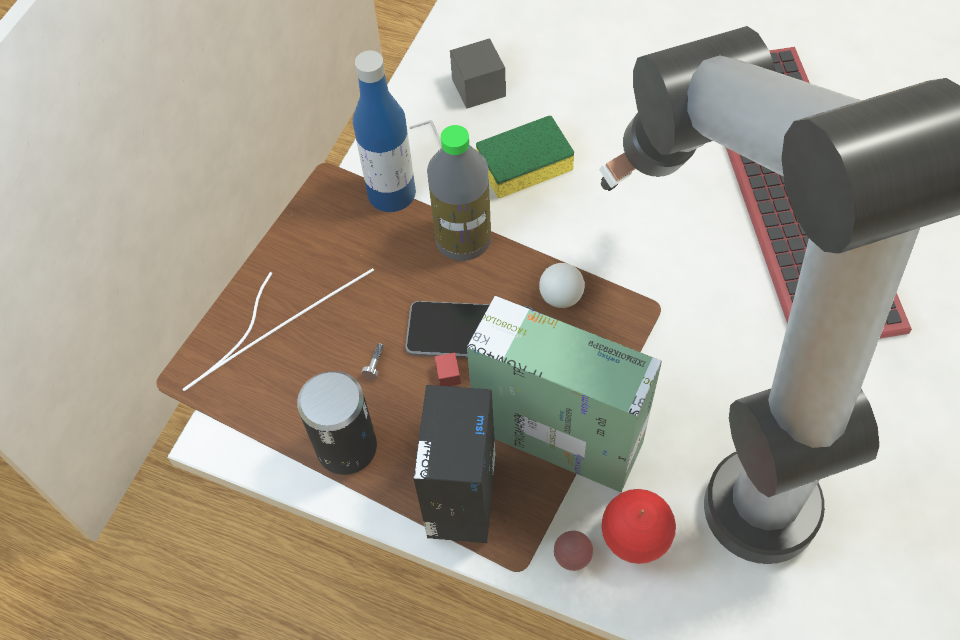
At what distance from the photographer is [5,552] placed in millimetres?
1805

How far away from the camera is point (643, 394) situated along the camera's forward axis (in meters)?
1.004

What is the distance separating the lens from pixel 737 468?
3.719 ft

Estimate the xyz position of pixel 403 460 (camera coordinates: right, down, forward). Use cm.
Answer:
(-8.2, 15.1, 118.5)

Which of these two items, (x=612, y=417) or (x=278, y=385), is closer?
(x=612, y=417)

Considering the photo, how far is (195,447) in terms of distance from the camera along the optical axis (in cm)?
120.5

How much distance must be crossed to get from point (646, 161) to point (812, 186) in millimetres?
385

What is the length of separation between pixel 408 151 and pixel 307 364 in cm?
27.3

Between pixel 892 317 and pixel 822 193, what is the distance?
23.50 inches

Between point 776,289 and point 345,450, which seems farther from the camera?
point 776,289

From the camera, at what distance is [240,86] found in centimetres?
177.6

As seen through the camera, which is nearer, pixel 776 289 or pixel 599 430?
pixel 599 430

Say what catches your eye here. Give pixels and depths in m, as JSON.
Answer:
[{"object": "ball", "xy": [561, 285], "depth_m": 1.233}]

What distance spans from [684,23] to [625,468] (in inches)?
27.07

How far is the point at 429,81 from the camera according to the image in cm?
145.7

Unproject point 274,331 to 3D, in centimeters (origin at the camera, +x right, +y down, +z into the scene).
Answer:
(-23.6, 1.3, 126.9)

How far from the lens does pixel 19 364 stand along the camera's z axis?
1459 millimetres

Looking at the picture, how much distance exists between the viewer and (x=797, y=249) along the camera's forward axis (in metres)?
1.286
